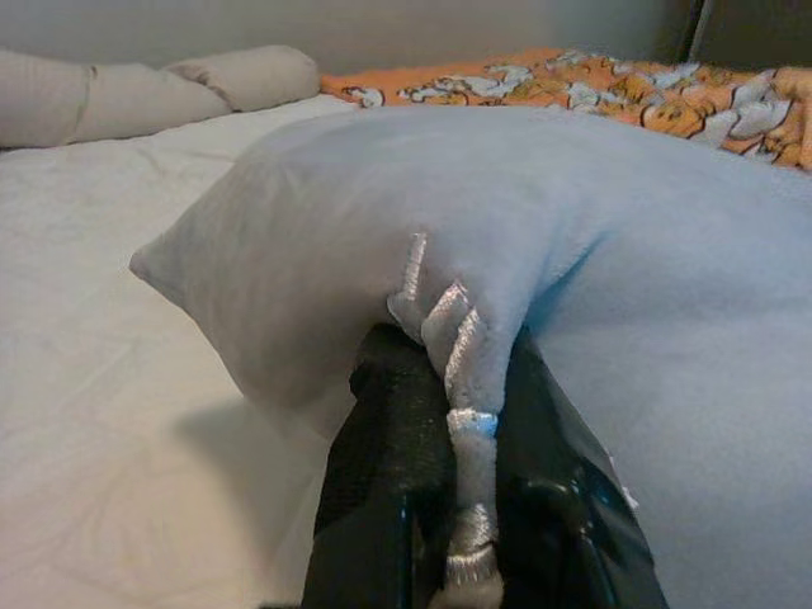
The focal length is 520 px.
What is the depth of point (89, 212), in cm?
70.1
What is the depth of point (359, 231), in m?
0.102
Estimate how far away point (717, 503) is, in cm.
8.4
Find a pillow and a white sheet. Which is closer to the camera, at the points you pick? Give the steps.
Pillow: at (43, 91), depth ~ 88.1 cm
White sheet: at (154, 494), depth ~ 33.4 cm
Depths: 33.4 < 88.1
Answer: white sheet
